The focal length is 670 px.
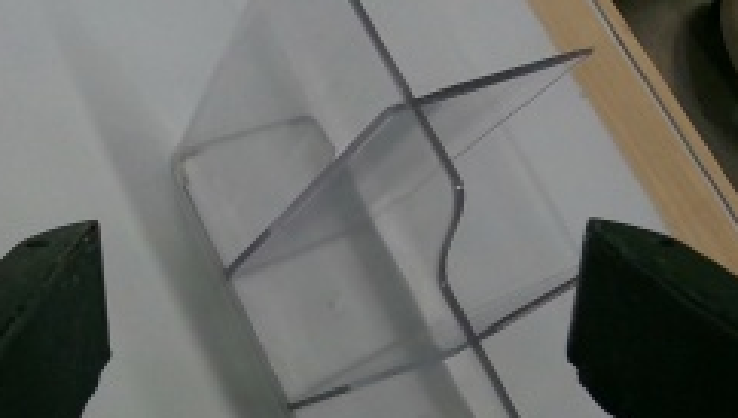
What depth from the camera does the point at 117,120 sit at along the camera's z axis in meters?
0.19

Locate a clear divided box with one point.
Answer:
(401, 248)

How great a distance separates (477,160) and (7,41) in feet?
0.55

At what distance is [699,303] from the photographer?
0.265 feet

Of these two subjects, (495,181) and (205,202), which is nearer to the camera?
(205,202)

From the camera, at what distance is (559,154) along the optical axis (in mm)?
248

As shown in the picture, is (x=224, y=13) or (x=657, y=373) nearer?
(x=657, y=373)

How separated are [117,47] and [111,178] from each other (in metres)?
0.05

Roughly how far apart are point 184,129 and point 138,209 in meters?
0.03

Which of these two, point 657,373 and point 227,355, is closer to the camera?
point 657,373

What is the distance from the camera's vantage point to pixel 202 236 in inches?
7.57

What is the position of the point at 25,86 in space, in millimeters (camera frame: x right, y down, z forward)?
(-100, -36, 183)

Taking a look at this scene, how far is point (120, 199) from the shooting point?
0.18m

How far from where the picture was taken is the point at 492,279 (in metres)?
0.24

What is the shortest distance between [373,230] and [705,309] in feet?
0.25

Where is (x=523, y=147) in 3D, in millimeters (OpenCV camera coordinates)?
(56, -22, 254)

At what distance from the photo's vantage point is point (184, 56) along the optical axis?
214mm

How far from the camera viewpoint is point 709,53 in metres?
1.68
